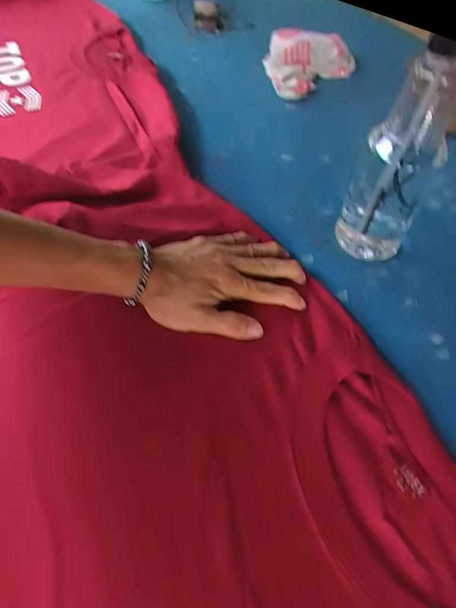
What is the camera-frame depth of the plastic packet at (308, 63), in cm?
59.3
